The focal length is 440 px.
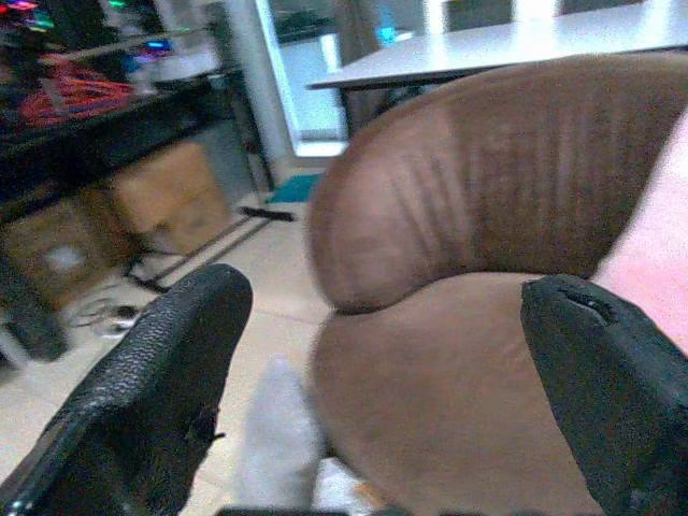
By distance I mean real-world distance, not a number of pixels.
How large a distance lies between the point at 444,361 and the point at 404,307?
0.570 ft

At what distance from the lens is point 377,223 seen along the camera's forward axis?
780 millimetres

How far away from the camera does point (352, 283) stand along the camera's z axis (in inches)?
30.83

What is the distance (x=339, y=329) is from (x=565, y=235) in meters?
0.439

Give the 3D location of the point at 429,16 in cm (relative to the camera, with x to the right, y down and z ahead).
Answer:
(27.1, -81.8, 146.9)

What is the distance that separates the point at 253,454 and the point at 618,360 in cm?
73.7

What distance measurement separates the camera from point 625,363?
0.068 metres

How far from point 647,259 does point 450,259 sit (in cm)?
34.9

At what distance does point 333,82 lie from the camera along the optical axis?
42.64 inches

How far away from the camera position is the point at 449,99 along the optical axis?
2.723 feet

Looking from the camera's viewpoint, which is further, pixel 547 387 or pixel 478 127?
pixel 478 127

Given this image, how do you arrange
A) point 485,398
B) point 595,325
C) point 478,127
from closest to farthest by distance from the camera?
point 595,325, point 485,398, point 478,127

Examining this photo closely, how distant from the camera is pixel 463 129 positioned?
809mm

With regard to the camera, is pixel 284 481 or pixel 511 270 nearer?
pixel 284 481

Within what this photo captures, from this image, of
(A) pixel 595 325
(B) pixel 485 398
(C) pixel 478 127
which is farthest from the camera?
(C) pixel 478 127

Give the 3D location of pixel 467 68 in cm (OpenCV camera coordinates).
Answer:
(25.1, -40.5, 92.6)

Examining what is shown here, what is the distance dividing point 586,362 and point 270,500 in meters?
0.711

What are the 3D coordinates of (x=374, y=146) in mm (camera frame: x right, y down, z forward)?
(47, -204, 799)

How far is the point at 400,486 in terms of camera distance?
0.539 metres

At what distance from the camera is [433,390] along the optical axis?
614 millimetres

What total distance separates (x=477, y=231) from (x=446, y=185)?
0.108 metres

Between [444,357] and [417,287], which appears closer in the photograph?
[444,357]

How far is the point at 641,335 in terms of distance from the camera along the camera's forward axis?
71 mm
